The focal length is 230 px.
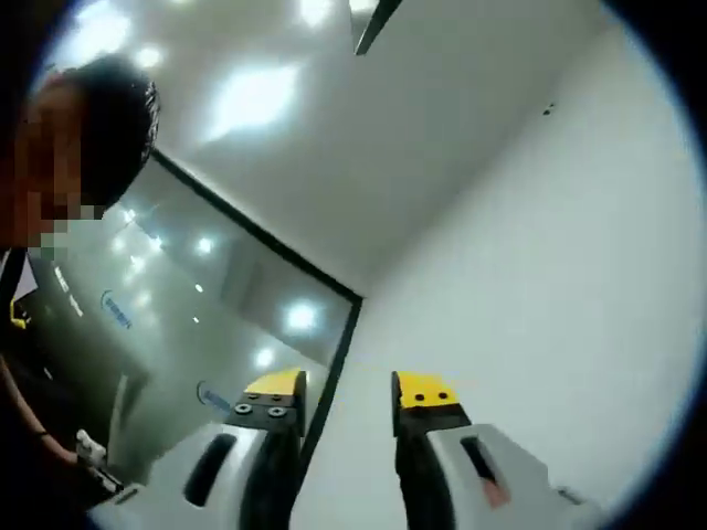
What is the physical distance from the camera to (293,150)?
46.46 inches

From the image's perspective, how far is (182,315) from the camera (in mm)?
871

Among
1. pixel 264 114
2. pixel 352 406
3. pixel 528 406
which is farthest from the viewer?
pixel 264 114

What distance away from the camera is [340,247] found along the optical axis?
4.851 feet

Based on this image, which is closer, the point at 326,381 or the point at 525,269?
the point at 525,269

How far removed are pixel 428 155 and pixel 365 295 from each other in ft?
3.296

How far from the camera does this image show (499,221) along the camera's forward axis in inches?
27.62

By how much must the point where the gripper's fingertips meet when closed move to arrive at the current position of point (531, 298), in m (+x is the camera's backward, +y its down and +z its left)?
(-0.296, 0.021, -0.411)

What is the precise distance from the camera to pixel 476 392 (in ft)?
1.362

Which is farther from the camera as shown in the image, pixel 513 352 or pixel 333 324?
pixel 333 324

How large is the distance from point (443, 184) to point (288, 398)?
1305 mm

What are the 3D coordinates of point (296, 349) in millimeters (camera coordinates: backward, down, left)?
(-1131, 431, 281)

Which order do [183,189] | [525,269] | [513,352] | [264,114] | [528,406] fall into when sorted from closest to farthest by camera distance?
[528,406] < [513,352] < [525,269] < [264,114] < [183,189]

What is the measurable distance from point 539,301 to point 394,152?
3.301 ft

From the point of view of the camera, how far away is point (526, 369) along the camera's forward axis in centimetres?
33.9

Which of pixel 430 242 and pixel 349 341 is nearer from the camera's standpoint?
pixel 430 242

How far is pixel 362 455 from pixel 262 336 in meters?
0.741

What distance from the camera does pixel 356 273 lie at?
1564mm

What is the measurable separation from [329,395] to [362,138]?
132.8 cm

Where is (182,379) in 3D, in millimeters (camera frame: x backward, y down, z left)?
(-706, 476, 706)

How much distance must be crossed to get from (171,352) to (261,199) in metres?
1.042

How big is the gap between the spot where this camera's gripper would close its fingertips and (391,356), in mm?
782

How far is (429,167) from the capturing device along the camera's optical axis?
3.691 feet

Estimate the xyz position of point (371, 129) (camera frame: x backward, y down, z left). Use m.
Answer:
(-1.064, -0.707, -0.106)

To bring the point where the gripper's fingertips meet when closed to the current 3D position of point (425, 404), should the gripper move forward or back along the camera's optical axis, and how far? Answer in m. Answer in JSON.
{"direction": "back", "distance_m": 0.055}

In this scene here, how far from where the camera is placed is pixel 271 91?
983 millimetres

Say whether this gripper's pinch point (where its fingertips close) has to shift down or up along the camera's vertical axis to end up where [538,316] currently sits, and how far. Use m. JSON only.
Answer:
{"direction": "down", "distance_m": 0.055}
